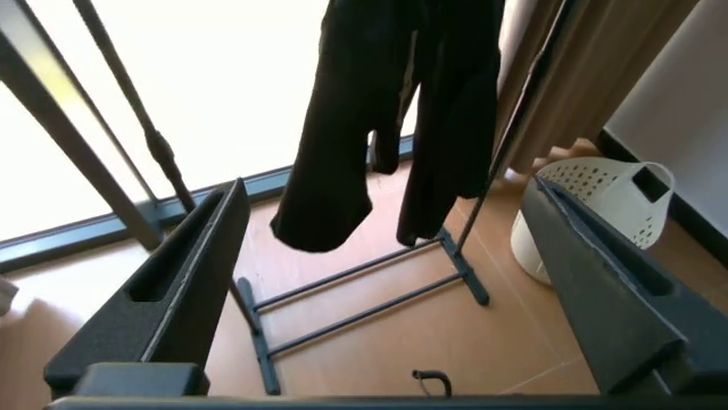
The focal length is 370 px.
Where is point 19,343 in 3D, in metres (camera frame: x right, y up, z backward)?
(-1.122, -0.459, -1.205)

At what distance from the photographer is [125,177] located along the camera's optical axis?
131.1 centimetres

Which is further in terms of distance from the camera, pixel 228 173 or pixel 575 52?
pixel 228 173

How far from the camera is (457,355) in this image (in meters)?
1.18

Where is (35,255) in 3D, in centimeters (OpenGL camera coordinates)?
(-119.3, -18.9, -134.2)

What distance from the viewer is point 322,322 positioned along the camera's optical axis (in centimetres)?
123.8

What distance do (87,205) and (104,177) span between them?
0.25m

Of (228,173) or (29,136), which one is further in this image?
(228,173)

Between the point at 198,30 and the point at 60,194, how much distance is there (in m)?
0.80

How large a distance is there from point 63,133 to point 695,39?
6.984ft

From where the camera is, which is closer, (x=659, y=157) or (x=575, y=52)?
(x=575, y=52)

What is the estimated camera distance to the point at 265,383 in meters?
1.12

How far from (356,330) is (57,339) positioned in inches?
39.04

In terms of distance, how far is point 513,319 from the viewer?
4.112ft

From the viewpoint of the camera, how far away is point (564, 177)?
132.9 cm

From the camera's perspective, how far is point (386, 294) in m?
1.30

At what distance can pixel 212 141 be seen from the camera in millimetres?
1335

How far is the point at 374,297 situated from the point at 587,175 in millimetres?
881

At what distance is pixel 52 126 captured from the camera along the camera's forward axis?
1026 millimetres

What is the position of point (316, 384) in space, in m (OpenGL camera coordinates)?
(-0.133, -0.551, -1.125)

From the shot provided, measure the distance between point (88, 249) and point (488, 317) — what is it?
1.51 meters
